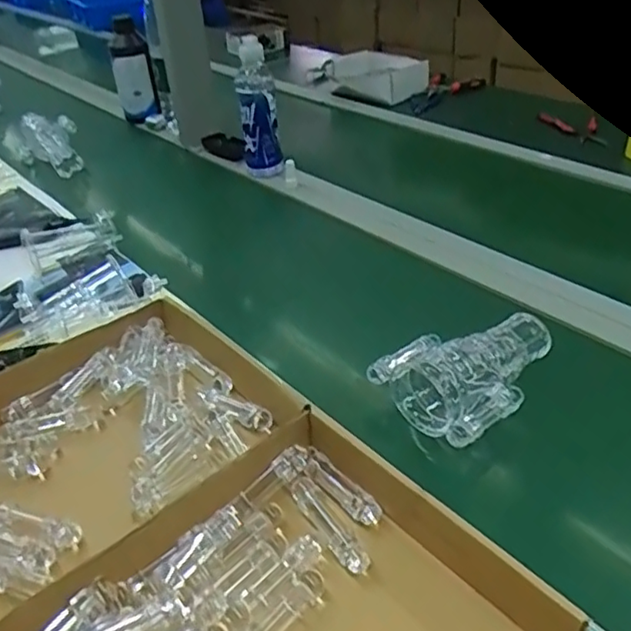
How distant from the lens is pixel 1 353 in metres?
0.76

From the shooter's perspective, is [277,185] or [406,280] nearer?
[277,185]

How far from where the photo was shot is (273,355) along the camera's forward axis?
2.02 m

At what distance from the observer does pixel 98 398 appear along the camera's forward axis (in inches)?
25.10

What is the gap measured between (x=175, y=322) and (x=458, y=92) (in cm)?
104.3

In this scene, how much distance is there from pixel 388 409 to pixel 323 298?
1219mm

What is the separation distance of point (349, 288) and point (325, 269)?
0.321 feet

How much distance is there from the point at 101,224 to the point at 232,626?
2.252ft

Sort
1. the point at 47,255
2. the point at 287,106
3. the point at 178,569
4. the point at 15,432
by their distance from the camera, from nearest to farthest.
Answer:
the point at 178,569 < the point at 15,432 < the point at 47,255 < the point at 287,106

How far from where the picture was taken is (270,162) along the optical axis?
3.776 ft

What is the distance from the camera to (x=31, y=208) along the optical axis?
115.9cm

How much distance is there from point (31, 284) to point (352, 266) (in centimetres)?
100.4

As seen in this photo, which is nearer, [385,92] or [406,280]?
[385,92]

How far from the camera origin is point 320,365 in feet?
6.75

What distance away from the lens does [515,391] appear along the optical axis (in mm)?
586

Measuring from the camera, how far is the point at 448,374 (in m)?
0.59

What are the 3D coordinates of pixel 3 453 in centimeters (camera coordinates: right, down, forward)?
(-29.5, 13.1, 57.9)

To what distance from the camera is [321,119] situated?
1.74m

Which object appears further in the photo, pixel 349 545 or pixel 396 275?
pixel 396 275

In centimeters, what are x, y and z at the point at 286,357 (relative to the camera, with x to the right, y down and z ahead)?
(-9.7, 14.0, 205.0)

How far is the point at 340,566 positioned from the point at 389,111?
1.22m

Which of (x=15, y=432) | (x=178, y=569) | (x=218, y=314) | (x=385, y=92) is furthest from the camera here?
(x=218, y=314)

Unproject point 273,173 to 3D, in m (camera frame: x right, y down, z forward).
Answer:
(-0.079, -0.269, 1.160)
